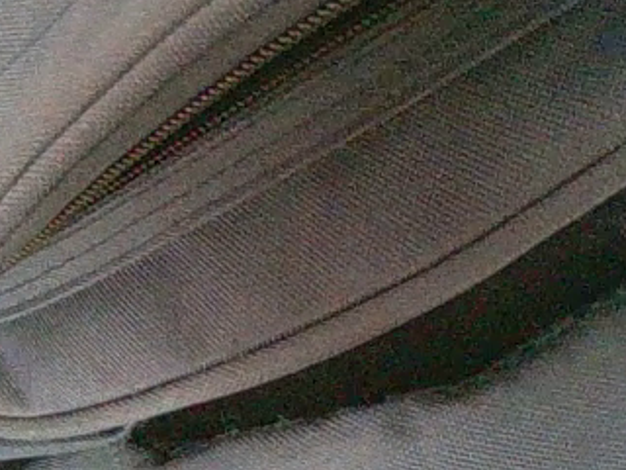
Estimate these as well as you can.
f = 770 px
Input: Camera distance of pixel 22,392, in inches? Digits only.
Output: 6.0
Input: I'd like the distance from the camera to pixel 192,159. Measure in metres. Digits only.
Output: 0.124
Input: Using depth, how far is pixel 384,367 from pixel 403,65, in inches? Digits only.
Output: 2.3
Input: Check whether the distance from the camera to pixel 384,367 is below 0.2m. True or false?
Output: True
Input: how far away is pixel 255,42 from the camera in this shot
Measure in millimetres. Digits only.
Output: 111
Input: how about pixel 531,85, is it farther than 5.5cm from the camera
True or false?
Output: True
